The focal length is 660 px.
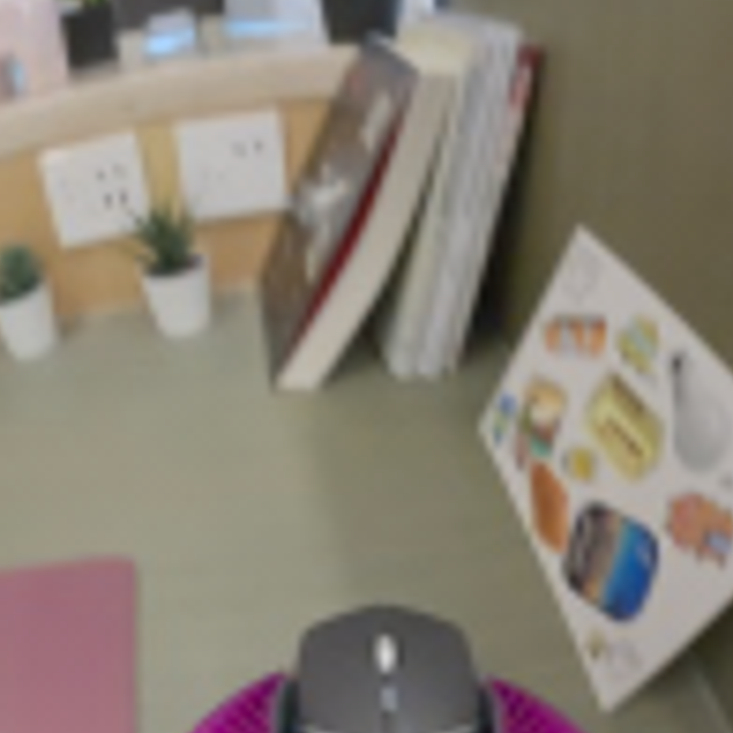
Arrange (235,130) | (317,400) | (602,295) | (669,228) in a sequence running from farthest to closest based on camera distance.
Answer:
1. (235,130)
2. (317,400)
3. (602,295)
4. (669,228)

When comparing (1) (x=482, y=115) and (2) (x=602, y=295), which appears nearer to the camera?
(2) (x=602, y=295)

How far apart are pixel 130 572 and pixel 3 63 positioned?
52.0cm

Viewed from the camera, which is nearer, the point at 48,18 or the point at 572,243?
the point at 572,243

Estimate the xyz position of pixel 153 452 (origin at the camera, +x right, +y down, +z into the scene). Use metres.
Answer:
(-0.146, 0.056, 0.428)

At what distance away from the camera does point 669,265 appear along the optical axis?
27.9cm

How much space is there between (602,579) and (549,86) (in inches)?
11.16

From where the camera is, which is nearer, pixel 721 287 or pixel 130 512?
pixel 721 287

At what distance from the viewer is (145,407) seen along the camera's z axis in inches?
18.49

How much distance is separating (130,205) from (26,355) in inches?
6.45

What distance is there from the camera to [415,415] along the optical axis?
446 millimetres

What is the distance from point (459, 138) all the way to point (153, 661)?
0.35m

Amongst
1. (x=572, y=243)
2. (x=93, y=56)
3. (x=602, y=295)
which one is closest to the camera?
(x=602, y=295)

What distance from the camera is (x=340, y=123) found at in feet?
1.58

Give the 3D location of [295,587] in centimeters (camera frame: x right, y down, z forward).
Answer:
(-3.8, 11.7, 33.5)

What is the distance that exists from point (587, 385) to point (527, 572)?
0.346 ft

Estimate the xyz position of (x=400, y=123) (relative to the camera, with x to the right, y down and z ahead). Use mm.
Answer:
(20, -147, 375)

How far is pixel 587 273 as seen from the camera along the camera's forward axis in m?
0.35

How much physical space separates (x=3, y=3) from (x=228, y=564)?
541mm

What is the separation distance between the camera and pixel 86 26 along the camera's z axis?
2.018 ft

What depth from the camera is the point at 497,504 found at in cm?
37.7

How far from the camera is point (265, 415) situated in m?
0.46

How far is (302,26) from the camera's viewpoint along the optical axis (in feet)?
2.45
